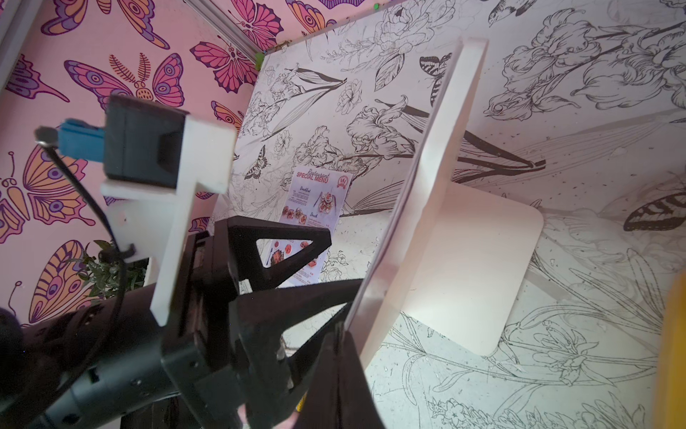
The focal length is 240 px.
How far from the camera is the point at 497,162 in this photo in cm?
27.6

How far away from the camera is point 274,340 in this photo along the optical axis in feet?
0.348

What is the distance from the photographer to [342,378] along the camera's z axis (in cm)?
7.1

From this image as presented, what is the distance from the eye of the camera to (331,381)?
2.75 inches

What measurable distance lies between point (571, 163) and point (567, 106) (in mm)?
60

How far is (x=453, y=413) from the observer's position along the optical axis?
0.792 feet

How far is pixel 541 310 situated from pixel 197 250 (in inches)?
11.57

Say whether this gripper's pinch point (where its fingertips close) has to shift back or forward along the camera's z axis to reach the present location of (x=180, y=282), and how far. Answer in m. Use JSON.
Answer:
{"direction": "forward", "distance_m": 0.032}

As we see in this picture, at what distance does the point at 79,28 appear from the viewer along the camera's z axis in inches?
18.48

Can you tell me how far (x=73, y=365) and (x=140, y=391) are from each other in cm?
3.0

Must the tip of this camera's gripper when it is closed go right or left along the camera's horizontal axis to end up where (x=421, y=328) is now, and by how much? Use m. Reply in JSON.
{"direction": "right", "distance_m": 0.098}

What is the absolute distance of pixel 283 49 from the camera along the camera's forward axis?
632 mm

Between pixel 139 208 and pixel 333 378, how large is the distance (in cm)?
10.7

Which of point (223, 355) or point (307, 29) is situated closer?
point (223, 355)

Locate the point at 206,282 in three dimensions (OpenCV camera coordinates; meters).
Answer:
(-0.069, 0.035, 0.127)

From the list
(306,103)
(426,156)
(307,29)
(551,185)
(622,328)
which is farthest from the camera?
(307,29)

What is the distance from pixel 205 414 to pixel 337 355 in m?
0.075

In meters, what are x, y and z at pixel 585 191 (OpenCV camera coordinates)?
(0.235, -0.016, 0.227)

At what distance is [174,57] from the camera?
0.592 m

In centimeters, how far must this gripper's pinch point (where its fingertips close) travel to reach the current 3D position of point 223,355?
5.4

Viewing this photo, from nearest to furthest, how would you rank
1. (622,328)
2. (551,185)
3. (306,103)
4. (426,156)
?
1. (426,156)
2. (622,328)
3. (551,185)
4. (306,103)

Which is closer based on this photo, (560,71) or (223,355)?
(223,355)

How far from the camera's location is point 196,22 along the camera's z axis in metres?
0.616

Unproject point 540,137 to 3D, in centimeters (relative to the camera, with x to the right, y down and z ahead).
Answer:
(21.8, -7.3, 25.8)

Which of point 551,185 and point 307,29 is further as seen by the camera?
point 307,29

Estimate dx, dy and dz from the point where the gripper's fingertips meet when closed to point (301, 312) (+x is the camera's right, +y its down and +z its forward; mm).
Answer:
(-17, -6, 18)

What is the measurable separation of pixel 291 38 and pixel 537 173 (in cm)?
64.6
